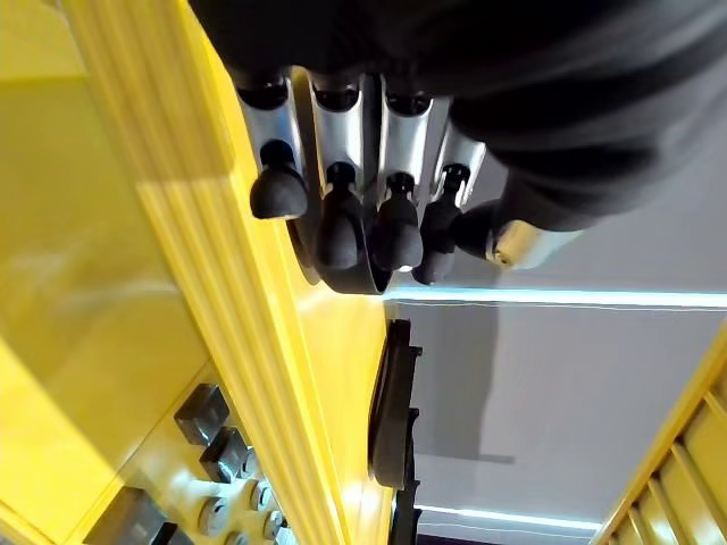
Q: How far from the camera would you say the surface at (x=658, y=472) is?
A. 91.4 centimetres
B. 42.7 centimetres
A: A
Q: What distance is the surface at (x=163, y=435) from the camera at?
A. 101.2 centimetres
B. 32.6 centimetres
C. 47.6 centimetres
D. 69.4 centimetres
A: D
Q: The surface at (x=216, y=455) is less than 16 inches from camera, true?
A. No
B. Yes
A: A
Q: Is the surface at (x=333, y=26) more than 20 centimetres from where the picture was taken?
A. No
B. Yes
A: A
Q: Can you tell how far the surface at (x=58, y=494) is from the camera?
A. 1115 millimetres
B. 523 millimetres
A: B
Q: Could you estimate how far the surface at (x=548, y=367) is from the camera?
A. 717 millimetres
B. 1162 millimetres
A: B
